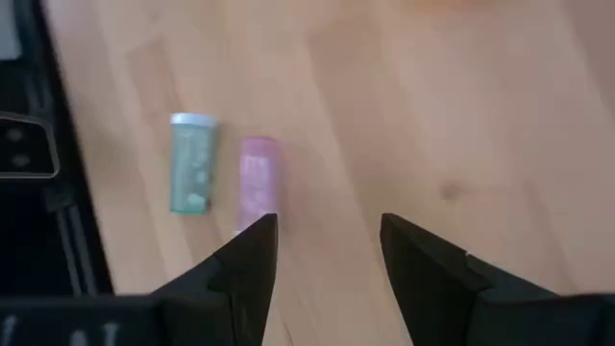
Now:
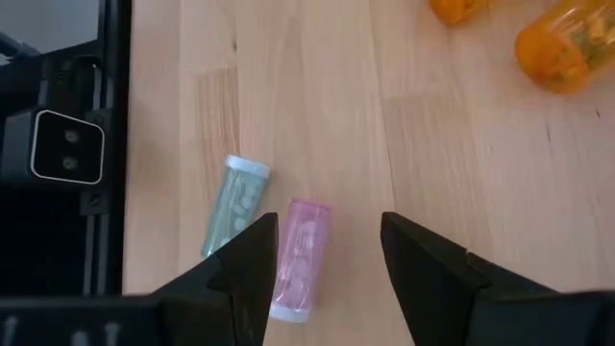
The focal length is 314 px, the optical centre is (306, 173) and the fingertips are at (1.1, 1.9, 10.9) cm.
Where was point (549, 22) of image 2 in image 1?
out of view
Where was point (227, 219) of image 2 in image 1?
[188, 175]
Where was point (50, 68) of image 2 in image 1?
out of view
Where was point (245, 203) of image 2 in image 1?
[201, 156]
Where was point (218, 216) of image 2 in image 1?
[178, 172]
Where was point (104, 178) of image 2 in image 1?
[61, 171]
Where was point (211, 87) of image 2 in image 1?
[144, 61]
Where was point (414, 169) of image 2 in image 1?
[343, 97]
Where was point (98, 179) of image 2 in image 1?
[55, 171]
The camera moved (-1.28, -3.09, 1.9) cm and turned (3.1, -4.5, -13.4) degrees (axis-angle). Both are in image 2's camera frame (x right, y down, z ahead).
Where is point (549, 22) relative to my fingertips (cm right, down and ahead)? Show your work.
Match in image 1: out of view, so can't triangulate
Depth ≈ 14.4 cm
Right of the camera ≈ 11.3 cm
Down from the camera ≈ -7.0 cm
Offset = (right, down, depth) - fingertips = (11.3, -7.0, 14.4) - (1.1, 1.9, 10.9) = (10.2, -8.9, 3.5) cm
Is that point where the fingertips would close? no
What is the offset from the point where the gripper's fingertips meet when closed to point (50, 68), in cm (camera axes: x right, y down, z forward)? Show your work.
Match in image 1: out of view, so can't triangulate
Depth ≈ 20.8 cm
Right of the camera ≈ -17.2 cm
Down from the camera ≈ -7.0 cm
Offset = (right, down, depth) - fingertips = (-17.2, -7.0, 20.8) - (1.1, 1.9, 10.9) = (-18.3, -8.9, 9.9) cm
Is that point where the fingertips would close? no
